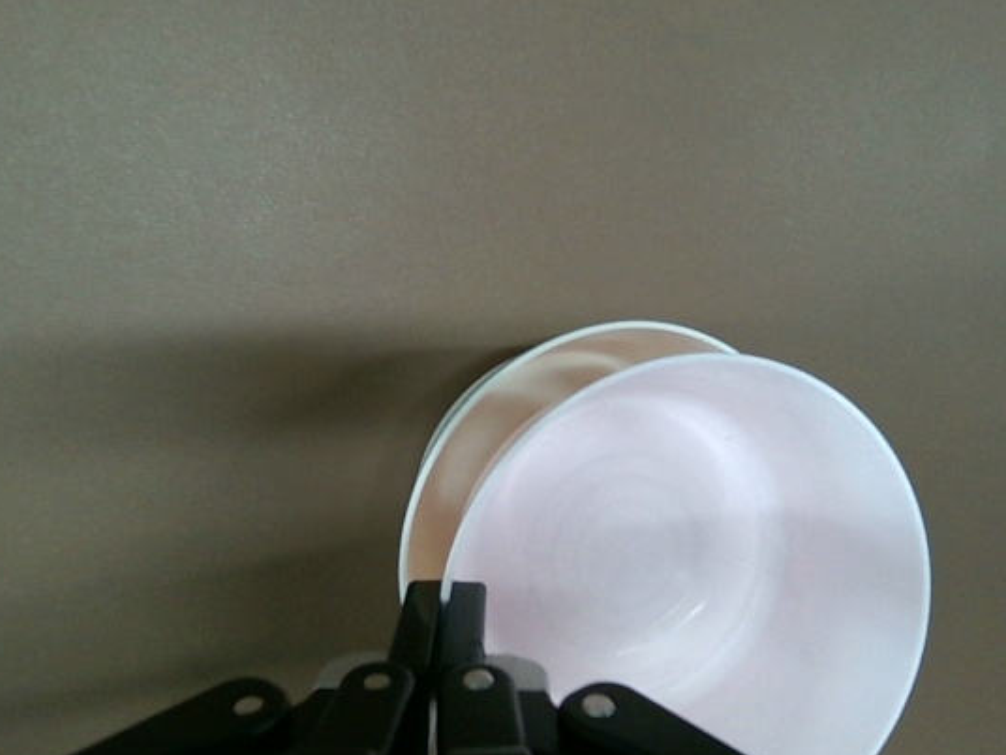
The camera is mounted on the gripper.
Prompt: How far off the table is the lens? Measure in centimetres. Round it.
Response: 21 cm

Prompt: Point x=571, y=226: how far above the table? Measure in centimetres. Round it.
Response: 0 cm

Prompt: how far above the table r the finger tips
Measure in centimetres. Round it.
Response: 6 cm

